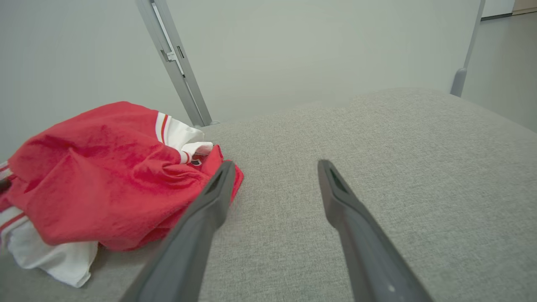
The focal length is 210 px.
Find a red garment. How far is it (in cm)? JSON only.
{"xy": [105, 190], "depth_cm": 16.8}
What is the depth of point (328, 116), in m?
0.358
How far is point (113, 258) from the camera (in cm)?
20.0
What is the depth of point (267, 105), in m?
0.742
